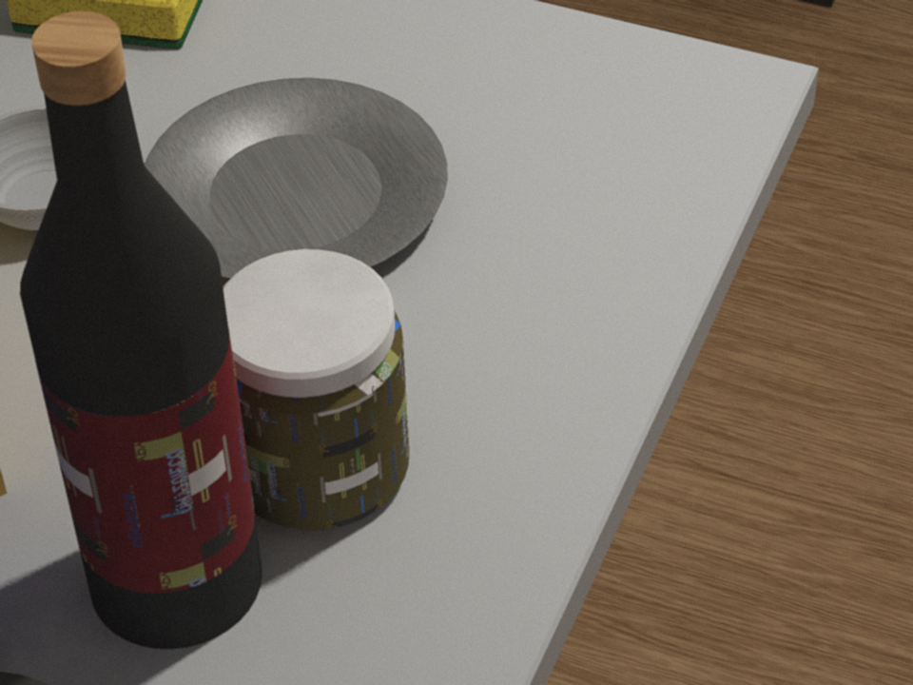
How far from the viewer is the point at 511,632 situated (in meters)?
0.933

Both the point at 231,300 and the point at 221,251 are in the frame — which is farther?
the point at 221,251

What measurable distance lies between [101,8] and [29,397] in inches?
10.59

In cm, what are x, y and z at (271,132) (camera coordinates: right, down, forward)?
(-9.8, -11.2, 115.4)

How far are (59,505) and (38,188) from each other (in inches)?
8.39

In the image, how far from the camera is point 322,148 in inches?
45.12

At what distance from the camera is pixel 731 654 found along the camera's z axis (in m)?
1.796

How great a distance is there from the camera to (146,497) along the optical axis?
85.6 cm

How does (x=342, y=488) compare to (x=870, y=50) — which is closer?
(x=342, y=488)

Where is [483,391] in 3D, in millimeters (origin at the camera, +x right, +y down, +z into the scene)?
(13, 23, 1030)

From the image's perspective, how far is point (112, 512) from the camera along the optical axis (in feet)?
2.840

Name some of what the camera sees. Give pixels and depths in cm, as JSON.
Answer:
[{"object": "jar", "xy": [319, 387], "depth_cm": 90.4}]

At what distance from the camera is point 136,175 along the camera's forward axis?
775 mm

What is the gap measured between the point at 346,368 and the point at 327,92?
11.80 inches

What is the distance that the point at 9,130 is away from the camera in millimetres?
1129

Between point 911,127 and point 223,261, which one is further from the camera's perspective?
point 911,127

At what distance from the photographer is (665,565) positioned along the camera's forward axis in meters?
1.861

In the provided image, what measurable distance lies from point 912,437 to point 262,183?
38.87 inches
